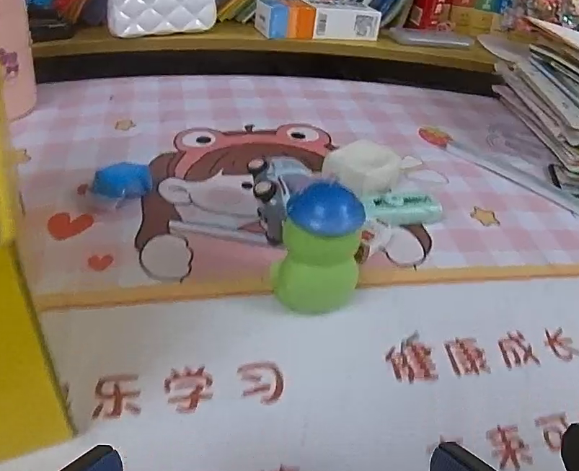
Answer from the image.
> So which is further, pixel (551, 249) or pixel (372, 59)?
pixel (372, 59)
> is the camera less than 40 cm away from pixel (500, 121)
nope
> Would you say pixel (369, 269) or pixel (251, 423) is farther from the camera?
Farther: pixel (369, 269)
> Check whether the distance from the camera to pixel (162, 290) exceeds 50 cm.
nope
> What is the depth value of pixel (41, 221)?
It's 36.4 cm away.
